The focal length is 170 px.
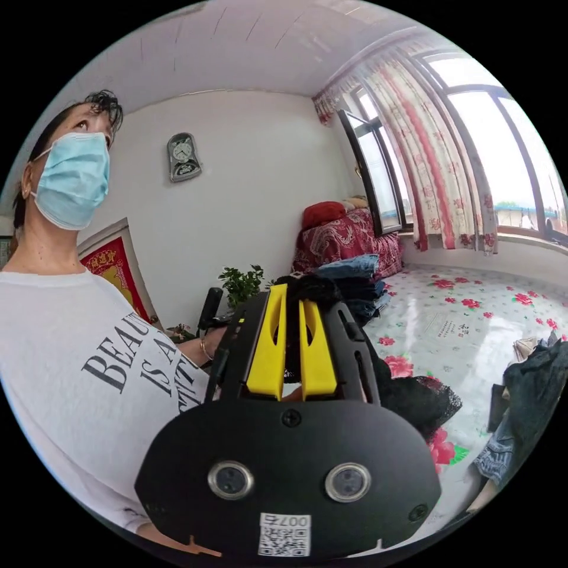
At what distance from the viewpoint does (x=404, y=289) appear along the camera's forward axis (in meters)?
1.232

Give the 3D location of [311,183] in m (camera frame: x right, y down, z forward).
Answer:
(0.320, -1.302, 1.763)

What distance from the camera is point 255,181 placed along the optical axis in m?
1.526

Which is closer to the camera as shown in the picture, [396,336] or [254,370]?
[254,370]

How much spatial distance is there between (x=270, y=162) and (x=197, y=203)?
3.038 ft

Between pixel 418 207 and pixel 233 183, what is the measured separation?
1967mm

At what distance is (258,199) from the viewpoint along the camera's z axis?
1.575 metres

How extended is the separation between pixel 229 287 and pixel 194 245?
2.061 ft

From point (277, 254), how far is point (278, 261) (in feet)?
0.273

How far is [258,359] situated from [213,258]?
1649mm

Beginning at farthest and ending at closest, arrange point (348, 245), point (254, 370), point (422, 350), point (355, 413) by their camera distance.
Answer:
point (348, 245)
point (422, 350)
point (254, 370)
point (355, 413)

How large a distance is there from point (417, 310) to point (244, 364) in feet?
4.111

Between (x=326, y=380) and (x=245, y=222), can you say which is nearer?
(x=326, y=380)

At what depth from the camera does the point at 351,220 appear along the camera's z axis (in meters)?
1.428

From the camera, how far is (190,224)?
1.367 metres

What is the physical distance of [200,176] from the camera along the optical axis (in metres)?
1.288

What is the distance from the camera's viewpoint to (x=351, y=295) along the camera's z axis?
901 mm

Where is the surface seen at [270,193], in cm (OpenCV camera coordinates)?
(-16.4, -104.7, 161.2)

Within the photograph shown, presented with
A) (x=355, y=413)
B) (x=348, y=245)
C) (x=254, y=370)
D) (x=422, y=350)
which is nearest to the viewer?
(x=355, y=413)

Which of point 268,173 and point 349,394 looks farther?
point 268,173

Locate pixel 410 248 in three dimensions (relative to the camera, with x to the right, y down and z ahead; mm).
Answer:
(1450, -485, 1558)

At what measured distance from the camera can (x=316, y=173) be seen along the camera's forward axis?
1763 millimetres

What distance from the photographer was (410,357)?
61.4 centimetres
